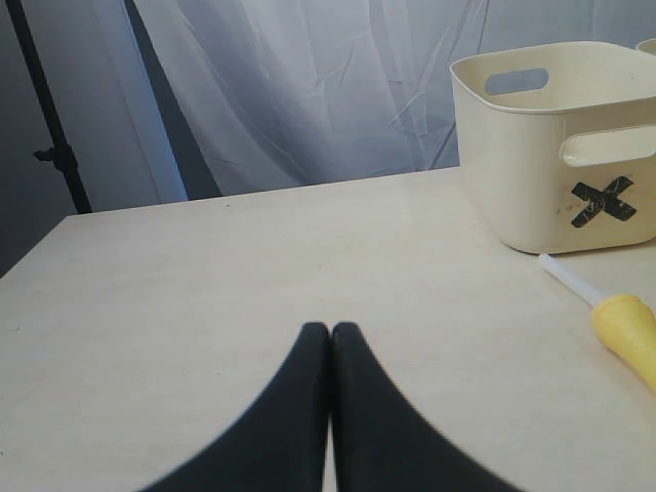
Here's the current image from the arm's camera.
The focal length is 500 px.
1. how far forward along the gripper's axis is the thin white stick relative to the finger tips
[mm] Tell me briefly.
306 mm in the pointing direction.
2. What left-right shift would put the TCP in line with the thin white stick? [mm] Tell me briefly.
My estimate is 200 mm right.
